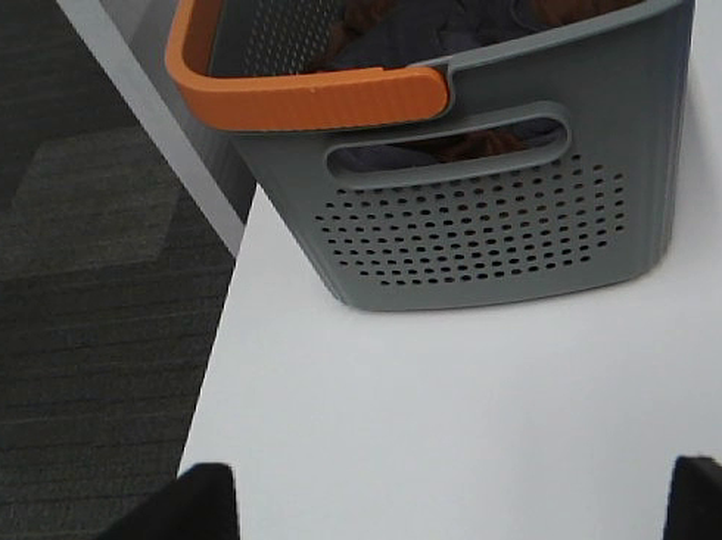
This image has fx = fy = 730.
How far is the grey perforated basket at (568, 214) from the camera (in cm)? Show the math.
True span ≈ 21.9 cm
Opposite edges: (295, 236), (679, 128)
Span in pixels = √((679 - 295)² + (236 - 128)²) = 399 px
Depth = focal length · true span / span in pixels = 730 · 21.9 / 399 = 40.1 cm
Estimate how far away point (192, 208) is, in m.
1.710
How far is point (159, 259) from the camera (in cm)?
163.0
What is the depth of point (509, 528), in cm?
38.3
